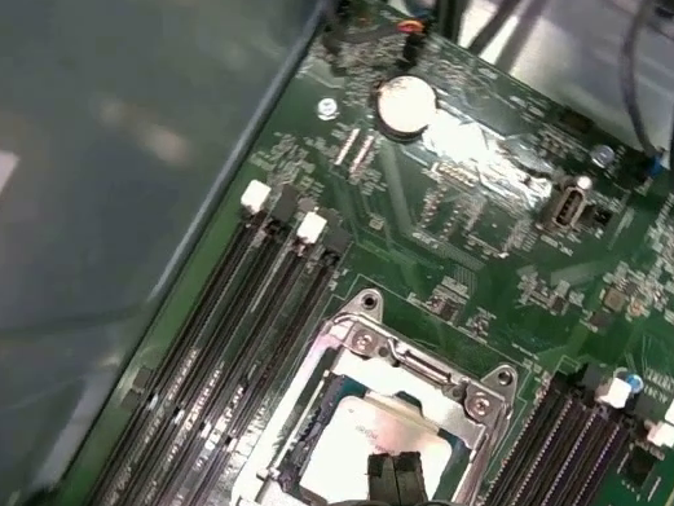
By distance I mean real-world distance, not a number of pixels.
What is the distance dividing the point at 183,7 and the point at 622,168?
158 mm

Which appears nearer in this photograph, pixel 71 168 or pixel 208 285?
pixel 71 168

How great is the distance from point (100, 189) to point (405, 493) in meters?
0.097

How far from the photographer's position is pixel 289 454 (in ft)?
0.585

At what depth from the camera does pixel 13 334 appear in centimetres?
10.7

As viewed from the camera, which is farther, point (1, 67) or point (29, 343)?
point (29, 343)

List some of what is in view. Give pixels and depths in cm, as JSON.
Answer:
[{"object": "cpu", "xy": [344, 436], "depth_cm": 17.2}]

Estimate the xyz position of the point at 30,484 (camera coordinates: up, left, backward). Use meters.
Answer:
(-0.078, 0.102, -0.172)

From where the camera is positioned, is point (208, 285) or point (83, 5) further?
point (208, 285)

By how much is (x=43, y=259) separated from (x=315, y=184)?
99 millimetres

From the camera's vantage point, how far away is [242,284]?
0.589ft

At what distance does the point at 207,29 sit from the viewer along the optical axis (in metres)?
0.117

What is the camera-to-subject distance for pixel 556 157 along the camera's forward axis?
7.24 inches

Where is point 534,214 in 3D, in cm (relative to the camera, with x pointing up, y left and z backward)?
(1.4, -7.2, -18.3)

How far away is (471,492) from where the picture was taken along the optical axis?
0.178 m

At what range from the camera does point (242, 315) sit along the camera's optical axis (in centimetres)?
18.0

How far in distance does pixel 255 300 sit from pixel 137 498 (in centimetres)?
8.1

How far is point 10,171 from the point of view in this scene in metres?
0.081
